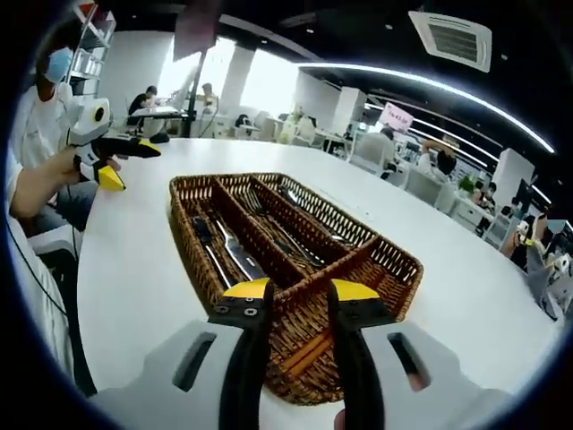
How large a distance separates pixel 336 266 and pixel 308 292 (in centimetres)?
4.3

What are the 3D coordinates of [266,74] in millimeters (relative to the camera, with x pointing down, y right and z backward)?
(-3365, -836, -4272)

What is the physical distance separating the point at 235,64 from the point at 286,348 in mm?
5264

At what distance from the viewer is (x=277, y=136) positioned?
4.446 m

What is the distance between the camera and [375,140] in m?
2.044

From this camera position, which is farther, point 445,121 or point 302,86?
point 302,86

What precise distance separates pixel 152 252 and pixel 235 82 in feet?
16.536

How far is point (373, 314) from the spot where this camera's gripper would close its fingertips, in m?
0.062

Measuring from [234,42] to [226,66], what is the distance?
27.70 inches

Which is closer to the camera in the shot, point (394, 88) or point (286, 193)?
point (286, 193)

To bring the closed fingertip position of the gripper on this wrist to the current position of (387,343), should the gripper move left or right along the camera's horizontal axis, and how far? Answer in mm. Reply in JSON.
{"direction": "right", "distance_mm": 22}

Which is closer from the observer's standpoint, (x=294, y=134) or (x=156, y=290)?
(x=156, y=290)

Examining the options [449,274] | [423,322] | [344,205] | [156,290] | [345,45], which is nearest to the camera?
[156,290]

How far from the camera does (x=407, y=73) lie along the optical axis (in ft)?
8.902

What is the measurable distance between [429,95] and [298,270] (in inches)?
190.64

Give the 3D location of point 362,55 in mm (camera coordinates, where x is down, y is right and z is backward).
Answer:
(-3072, 1382, -3022)

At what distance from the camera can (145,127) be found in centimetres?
205.6

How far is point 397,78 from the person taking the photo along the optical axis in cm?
322.0

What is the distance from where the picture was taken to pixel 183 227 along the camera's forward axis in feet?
0.642

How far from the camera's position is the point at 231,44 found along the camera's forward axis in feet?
10.665

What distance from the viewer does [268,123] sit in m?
4.547

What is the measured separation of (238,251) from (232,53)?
16.766 ft

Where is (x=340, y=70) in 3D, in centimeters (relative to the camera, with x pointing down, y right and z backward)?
(-360.3, 120.3, -430.0)

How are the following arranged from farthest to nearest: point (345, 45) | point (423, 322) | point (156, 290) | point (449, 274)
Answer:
point (345, 45) > point (449, 274) > point (423, 322) > point (156, 290)

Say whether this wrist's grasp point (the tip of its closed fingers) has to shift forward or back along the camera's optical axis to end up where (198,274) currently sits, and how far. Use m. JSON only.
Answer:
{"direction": "forward", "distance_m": 0.045}

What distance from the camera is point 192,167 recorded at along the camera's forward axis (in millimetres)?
459

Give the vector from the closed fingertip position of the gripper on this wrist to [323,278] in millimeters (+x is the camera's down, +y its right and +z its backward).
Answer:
(28, 17, -61)
